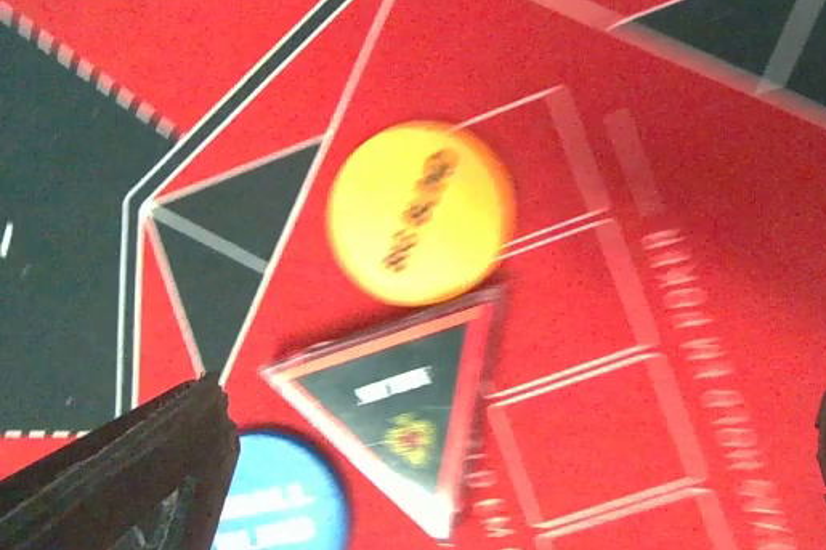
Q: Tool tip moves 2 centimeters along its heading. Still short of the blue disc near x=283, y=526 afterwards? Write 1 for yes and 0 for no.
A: 1
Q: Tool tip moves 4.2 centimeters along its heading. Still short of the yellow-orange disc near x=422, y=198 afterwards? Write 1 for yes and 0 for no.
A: 1
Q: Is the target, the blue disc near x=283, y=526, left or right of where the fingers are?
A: Left, judging by the image.
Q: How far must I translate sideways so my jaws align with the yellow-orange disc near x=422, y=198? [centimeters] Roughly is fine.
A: For the yellow-orange disc near x=422, y=198: 3 centimeters left.
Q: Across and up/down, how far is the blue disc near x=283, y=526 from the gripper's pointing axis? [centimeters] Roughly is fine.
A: Go 7 centimeters left and 9 centimeters down.
